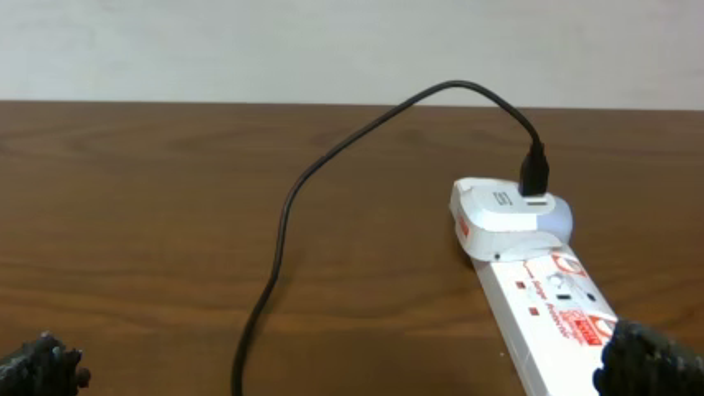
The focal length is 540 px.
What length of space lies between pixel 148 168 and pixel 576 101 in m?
0.48

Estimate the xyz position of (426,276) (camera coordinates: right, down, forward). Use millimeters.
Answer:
(50, 53, 366)

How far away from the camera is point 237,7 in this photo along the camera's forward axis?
0.55 m

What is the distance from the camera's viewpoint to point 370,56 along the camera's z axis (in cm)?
59.0

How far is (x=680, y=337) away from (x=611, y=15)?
384mm

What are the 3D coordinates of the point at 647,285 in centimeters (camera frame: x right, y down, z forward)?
(19.8, 5.9, 37.1)

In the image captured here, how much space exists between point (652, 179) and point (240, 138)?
38.4 centimetres

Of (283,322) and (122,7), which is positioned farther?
(122,7)

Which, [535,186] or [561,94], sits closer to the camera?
[535,186]

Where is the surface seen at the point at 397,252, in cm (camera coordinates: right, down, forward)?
(3.2, 3.9, 38.7)

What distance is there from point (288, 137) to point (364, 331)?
26.4cm

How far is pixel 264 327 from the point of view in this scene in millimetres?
320

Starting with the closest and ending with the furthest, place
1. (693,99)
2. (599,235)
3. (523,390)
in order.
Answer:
(523,390) < (599,235) < (693,99)

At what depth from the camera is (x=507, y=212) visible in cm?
33.6

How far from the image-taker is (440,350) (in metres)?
0.31

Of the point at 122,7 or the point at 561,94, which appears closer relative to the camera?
the point at 122,7

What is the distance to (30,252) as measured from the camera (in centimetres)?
36.7

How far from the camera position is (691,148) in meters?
0.55

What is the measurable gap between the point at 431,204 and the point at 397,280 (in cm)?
10.0

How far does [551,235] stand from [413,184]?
150 mm

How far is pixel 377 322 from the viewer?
32.8 cm

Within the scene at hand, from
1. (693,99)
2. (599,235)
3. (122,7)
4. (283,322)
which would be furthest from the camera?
(693,99)

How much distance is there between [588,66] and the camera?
612 millimetres
